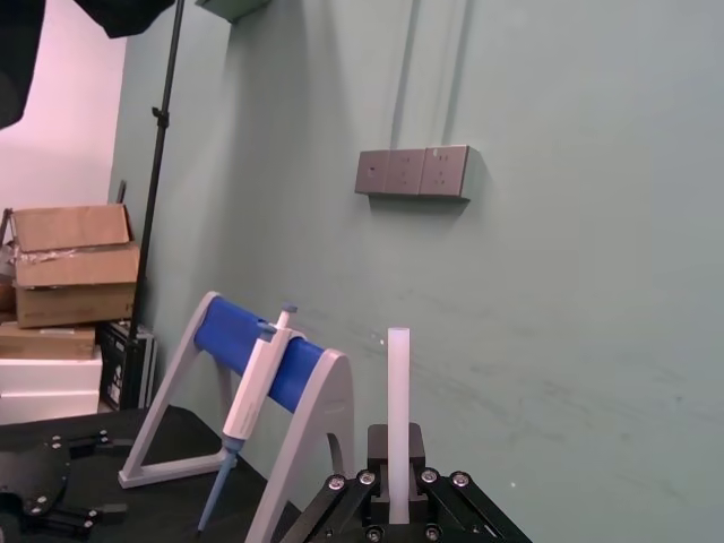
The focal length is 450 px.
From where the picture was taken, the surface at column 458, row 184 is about 73.9 centimeters away.
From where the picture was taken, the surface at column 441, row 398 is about 77.8 centimeters away.
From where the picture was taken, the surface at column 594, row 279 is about 61.8 centimeters away.
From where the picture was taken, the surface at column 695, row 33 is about 55.7 centimeters away.
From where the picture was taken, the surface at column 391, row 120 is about 91.1 centimeters away.
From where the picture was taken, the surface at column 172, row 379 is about 60.2 centimeters away.
